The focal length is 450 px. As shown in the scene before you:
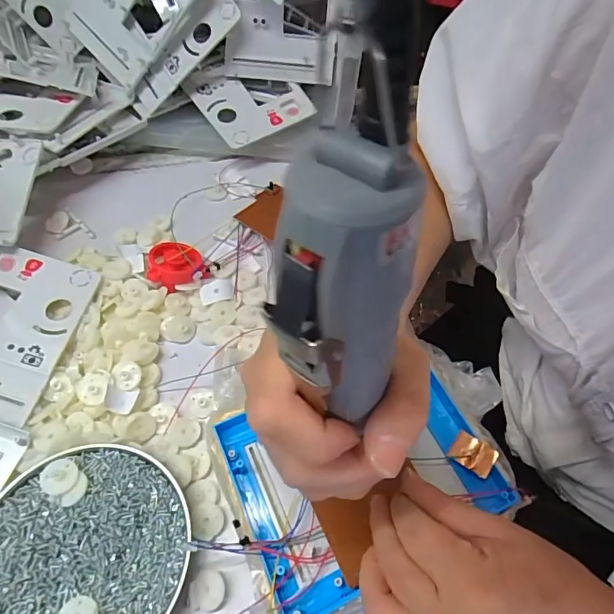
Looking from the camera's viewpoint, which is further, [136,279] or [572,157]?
[136,279]

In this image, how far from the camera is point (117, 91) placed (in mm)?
514

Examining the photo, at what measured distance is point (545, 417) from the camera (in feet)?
1.153

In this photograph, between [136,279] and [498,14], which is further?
[136,279]

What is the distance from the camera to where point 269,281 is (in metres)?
0.439

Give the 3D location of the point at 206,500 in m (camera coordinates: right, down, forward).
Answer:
(-0.070, 0.137, 0.318)

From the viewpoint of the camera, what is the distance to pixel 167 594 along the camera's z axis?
11.04 inches

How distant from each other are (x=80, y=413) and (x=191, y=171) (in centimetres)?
30.6

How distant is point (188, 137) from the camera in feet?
1.746

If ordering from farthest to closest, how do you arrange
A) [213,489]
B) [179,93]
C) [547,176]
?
1. [179,93]
2. [213,489]
3. [547,176]

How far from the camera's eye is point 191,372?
383mm

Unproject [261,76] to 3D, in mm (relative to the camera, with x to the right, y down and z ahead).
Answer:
(-52, -265, 528)

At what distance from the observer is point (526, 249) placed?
31.3 centimetres

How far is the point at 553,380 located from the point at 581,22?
24.5 centimetres

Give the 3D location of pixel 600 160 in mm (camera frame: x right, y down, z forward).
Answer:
(163, -81, 246)

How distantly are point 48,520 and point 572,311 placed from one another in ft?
1.188

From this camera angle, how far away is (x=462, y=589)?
7.83 inches

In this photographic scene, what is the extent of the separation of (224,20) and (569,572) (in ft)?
1.813

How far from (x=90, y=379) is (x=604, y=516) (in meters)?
0.411

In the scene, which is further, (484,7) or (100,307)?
(100,307)

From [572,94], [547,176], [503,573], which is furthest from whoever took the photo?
[547,176]

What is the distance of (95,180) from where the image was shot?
51.6 centimetres

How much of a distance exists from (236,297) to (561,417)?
29.0 centimetres
